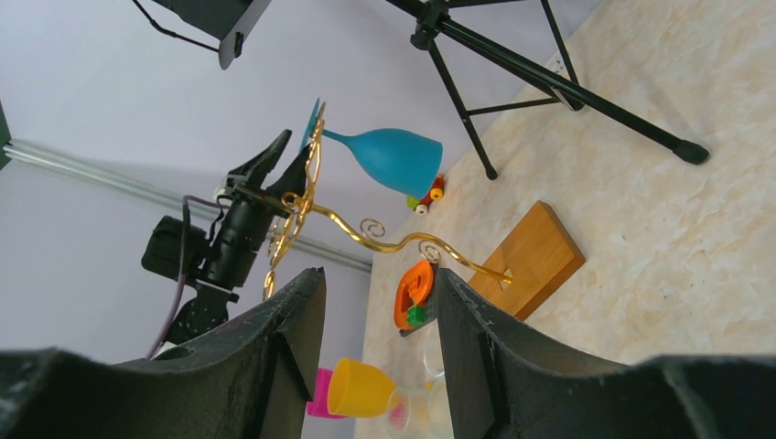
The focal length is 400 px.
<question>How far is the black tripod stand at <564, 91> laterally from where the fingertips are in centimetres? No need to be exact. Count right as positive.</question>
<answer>+19</answer>
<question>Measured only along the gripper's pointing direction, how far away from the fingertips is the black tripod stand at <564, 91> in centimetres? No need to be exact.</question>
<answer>29</answer>
